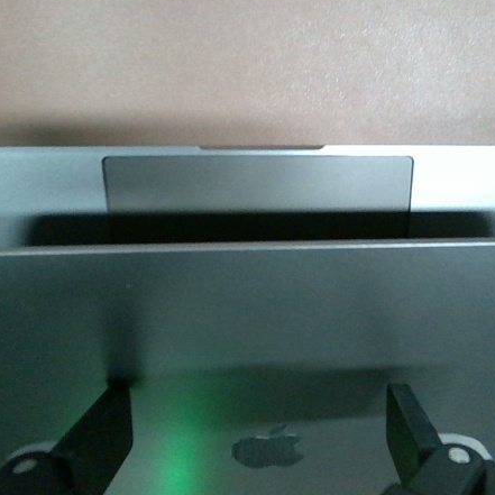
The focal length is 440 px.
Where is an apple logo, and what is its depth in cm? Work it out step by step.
Location: (269, 449)
Endpoints: (233, 456), (296, 444)
Apparent size = sqrt((296 - 233)**2 + (456 - 444)**2) = 64 px
True size ~ 2.5 cm
Depth = focal length * true size / apparent size = 440 * 2.5 / 64 = 17.2 cm
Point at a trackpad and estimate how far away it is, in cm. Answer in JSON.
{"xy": [258, 181], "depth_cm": 19.4}
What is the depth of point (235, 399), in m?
0.151
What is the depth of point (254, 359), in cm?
14.2
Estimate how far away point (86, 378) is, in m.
0.139
